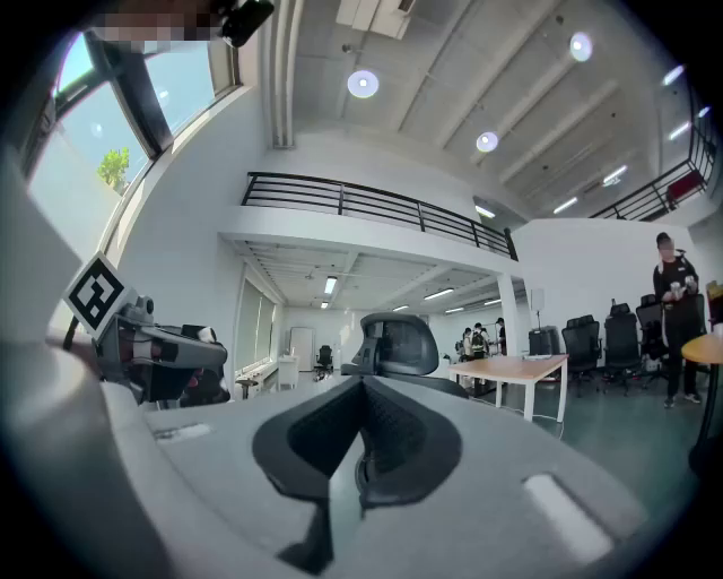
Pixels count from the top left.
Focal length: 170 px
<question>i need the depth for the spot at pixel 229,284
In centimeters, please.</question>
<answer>231.1</answer>
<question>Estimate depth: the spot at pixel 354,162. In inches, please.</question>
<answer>116.3</answer>
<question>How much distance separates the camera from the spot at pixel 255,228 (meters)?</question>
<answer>1.914</answer>
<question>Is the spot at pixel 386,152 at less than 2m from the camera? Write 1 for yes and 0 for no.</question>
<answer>0</answer>
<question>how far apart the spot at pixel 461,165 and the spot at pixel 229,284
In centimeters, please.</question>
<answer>626.8</answer>
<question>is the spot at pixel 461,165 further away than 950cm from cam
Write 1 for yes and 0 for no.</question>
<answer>0</answer>
